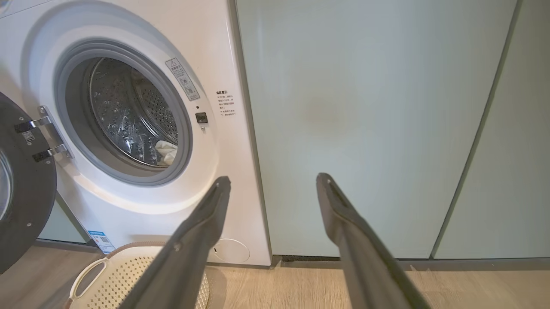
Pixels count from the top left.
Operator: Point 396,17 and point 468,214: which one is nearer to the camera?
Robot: point 396,17
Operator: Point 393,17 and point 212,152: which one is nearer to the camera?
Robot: point 393,17
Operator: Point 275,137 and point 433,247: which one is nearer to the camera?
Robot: point 275,137
